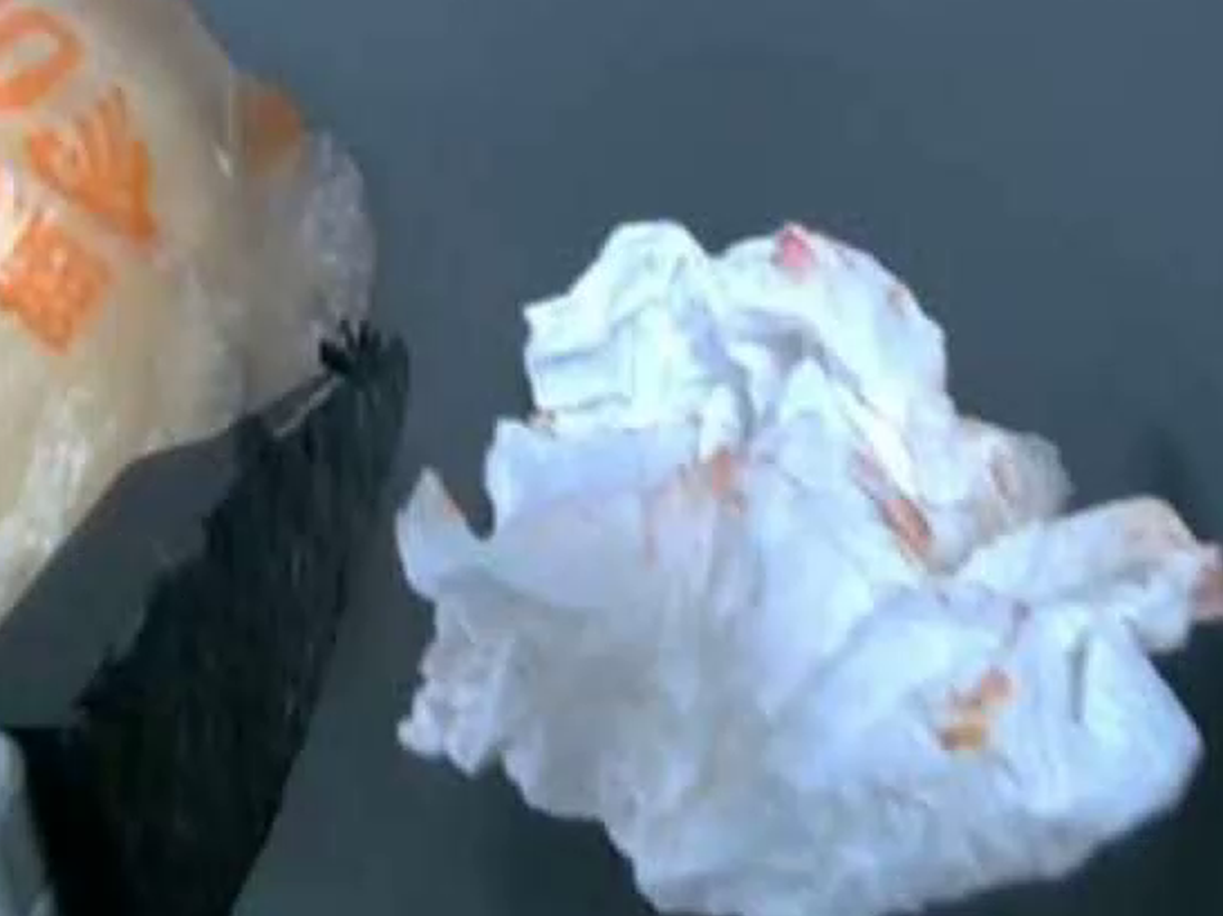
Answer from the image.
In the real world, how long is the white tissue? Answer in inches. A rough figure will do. 3
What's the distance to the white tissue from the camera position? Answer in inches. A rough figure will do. 4
